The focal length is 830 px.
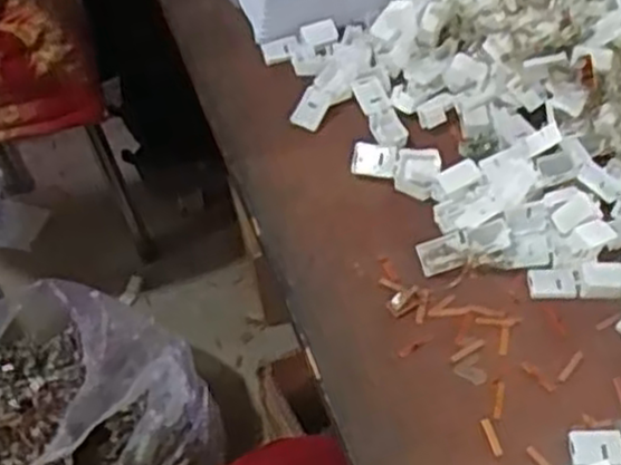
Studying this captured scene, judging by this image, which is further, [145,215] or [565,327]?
[145,215]

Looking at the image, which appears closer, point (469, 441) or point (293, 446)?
point (469, 441)

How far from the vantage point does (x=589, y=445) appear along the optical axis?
412 millimetres

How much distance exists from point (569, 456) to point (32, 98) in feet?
2.47

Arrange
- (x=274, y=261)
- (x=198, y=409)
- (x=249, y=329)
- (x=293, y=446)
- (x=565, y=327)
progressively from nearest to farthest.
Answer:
(x=565, y=327)
(x=274, y=261)
(x=293, y=446)
(x=198, y=409)
(x=249, y=329)

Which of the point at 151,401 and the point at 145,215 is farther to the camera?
the point at 145,215

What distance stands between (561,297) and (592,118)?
0.435 feet

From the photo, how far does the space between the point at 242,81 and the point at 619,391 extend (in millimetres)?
342

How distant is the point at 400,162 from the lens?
53.1 cm

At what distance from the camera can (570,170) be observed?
1.704 feet

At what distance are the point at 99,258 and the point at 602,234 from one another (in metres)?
1.18

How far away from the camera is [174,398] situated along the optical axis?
1028 millimetres

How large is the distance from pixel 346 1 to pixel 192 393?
0.61 meters

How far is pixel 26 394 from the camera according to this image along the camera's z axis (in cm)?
109.6

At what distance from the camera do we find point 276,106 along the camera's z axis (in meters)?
0.59

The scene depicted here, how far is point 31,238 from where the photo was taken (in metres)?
1.54

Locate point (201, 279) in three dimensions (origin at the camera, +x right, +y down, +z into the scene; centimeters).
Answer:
(-18.2, 8.3, 143.9)

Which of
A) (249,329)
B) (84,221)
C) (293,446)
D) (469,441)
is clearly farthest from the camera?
(84,221)

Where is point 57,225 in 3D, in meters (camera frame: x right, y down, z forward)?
(-0.450, -0.007, 1.554)

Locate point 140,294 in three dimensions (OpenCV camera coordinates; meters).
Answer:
(-0.283, 0.109, 1.430)

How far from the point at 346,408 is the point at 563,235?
0.579 ft

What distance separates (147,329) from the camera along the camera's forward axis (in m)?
1.17

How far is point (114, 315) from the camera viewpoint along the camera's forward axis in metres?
1.18
